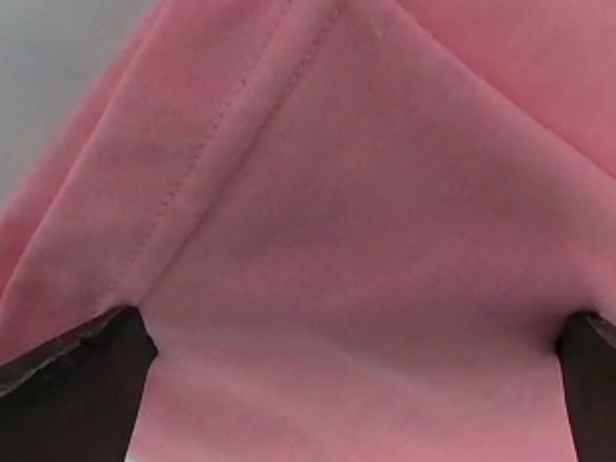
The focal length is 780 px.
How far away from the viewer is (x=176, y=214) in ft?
0.46

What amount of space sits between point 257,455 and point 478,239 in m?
0.07

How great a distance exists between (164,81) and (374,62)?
0.114 ft

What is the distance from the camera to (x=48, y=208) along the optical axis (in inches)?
5.65

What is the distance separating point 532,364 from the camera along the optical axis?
0.491ft

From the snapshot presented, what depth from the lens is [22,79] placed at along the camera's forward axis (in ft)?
0.45

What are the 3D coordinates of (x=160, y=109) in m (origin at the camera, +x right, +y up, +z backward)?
(-0.024, 0.020, -0.133)

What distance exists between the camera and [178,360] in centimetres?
15.5

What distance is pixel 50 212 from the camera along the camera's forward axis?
14.3 cm

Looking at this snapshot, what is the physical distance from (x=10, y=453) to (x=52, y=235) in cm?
5.0

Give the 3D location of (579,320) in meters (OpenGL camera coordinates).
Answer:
(0.049, -0.016, -0.135)

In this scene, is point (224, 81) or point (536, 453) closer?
point (224, 81)

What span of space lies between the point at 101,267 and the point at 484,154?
7.2 centimetres

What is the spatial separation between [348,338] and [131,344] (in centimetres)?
4.1

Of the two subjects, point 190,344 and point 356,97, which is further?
point 190,344

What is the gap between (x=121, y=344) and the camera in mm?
143

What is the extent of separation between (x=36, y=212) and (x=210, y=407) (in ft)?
0.17

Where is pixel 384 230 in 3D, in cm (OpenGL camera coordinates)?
(1.4, 0.0, -14.0)

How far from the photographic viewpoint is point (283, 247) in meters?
0.14

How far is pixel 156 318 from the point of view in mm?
151

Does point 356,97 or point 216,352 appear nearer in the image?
point 356,97
